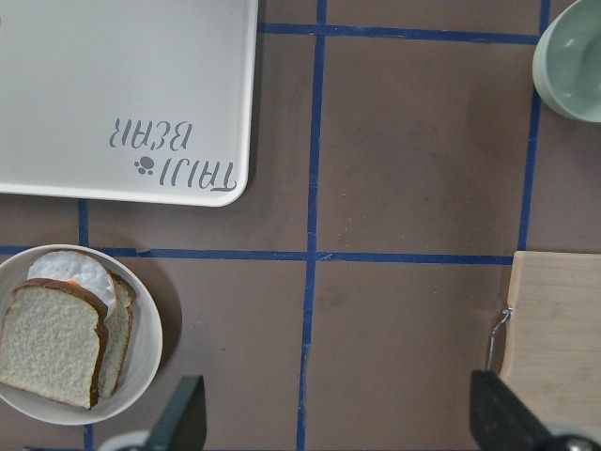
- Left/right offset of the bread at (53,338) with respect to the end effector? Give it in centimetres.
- 26.7 cm left
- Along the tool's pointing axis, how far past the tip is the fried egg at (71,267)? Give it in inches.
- 11.2 in
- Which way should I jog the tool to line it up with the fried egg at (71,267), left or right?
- left
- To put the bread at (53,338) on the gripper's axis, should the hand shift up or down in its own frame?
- down
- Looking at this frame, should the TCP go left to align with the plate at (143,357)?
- yes
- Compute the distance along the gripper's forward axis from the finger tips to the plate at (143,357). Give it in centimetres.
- 30.7 cm
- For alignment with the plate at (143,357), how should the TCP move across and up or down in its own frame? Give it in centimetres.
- 18.8 cm left, 11.5 cm down
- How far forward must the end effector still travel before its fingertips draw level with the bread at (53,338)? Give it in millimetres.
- 275 mm
